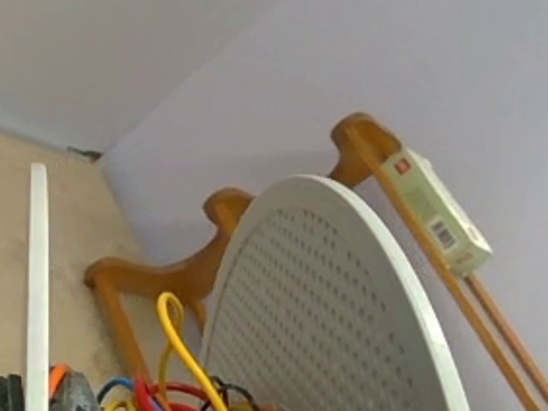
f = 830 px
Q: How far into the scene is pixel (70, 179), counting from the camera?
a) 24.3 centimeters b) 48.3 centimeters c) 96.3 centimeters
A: c) 96.3 centimeters
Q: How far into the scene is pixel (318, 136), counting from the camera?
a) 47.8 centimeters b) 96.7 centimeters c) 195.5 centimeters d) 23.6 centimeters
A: b) 96.7 centimeters
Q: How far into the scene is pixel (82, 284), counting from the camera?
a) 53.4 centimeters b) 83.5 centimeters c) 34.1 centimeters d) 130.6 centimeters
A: b) 83.5 centimeters
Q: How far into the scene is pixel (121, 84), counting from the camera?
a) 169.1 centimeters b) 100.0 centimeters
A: b) 100.0 centimeters
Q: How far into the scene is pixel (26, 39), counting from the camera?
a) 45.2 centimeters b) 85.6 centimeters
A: b) 85.6 centimeters
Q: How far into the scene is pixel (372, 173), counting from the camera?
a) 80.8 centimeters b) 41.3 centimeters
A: a) 80.8 centimeters
